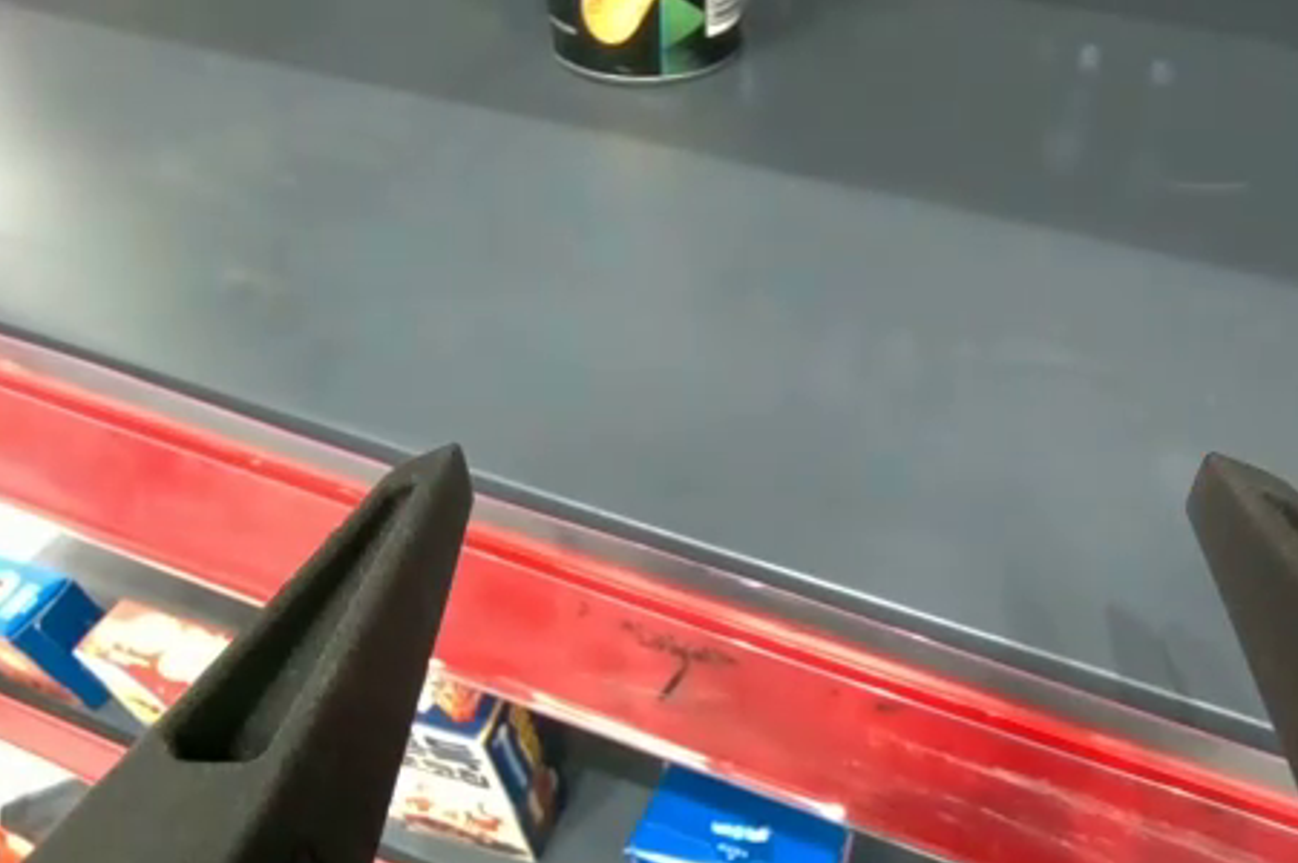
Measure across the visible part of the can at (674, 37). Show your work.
Actual span ~ 6.0 cm
Edges: (554, 37), (741, 37)
Span in pixels = 741 - 554 = 187 px
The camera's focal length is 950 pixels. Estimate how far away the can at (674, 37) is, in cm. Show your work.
Distance = focal length * actual span / span in pixels = 950 * 6.0 / 187 = 30.5 cm
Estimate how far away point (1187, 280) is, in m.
0.24
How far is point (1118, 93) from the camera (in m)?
0.30
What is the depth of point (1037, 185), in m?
0.26
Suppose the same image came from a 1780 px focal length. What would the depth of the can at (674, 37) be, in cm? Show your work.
Distance = focal length * actual span / span in pixels = 1780 * 6.0 / 187 = 57.1 cm
